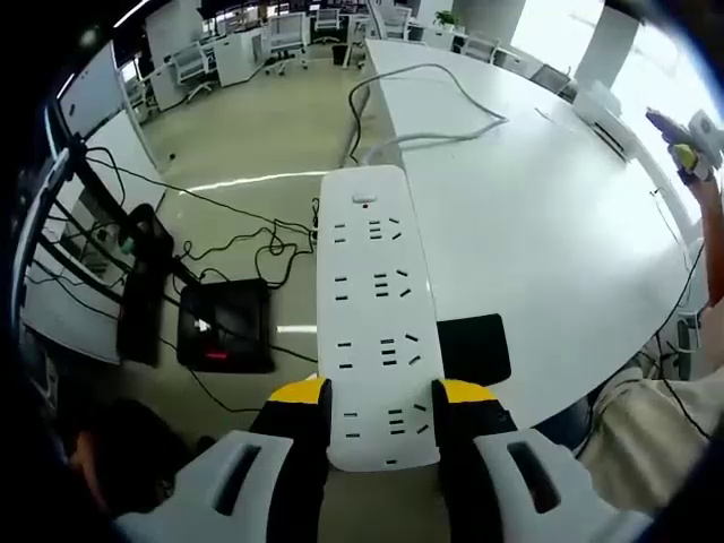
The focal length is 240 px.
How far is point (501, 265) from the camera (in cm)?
18.5
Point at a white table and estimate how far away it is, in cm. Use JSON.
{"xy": [543, 226], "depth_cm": 21.6}
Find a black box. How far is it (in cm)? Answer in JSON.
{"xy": [226, 329], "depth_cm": 74.3}
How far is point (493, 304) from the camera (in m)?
0.17
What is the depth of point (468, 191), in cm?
21.8
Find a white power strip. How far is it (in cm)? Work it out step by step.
Position in the image: (373, 306)
Edge pixels: (317, 325), (434, 311)
Apparent size = sqrt((434 - 317)**2 + (325 - 311)**2) = 118 px
Real size ~ 7.1 cm
Depth = focal length * real size / apparent size = 240 * 7.1 / 118 = 14.4 cm
